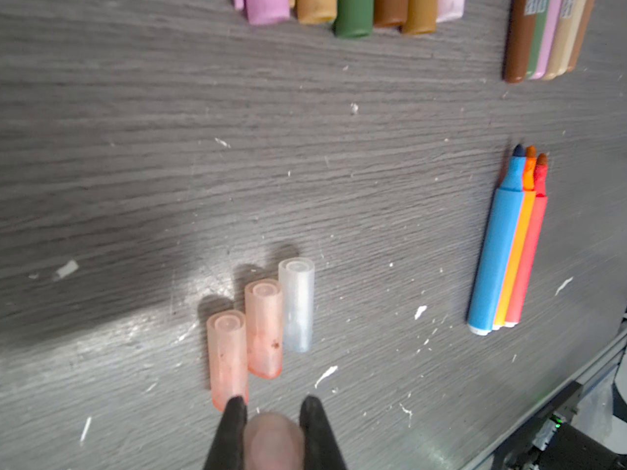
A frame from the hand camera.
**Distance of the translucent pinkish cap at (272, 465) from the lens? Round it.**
7 cm or so.

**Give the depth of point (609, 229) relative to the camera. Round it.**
Estimated at 41 cm.

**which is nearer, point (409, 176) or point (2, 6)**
Point (2, 6) is the nearer one.

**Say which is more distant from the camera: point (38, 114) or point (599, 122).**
Looks like point (599, 122).

